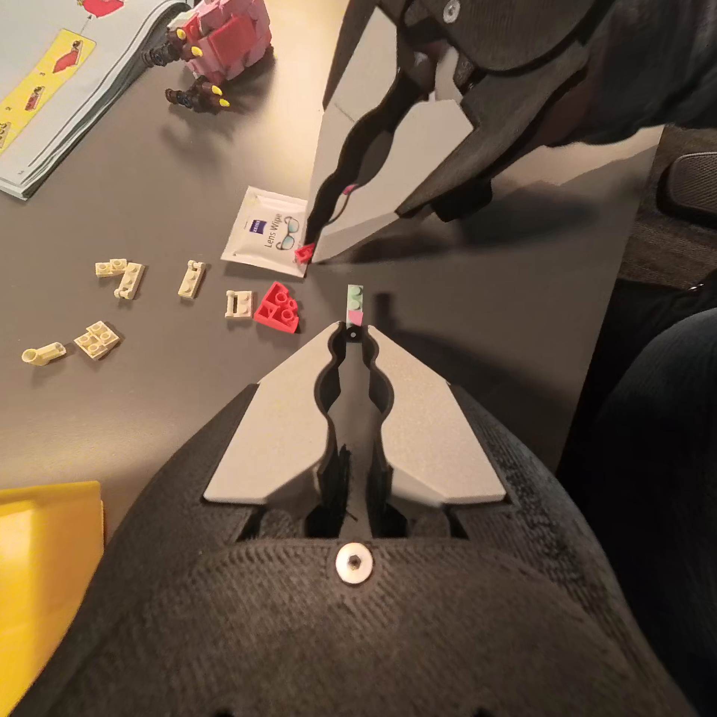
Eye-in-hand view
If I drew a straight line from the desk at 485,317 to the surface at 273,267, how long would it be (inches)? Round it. about 5 in
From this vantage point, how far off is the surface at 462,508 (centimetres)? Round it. about 6 cm
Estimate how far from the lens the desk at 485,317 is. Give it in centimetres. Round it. about 18 cm
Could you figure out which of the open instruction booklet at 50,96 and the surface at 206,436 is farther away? the open instruction booklet at 50,96
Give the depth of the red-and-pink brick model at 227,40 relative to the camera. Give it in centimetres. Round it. about 20 cm
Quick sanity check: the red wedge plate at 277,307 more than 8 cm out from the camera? yes
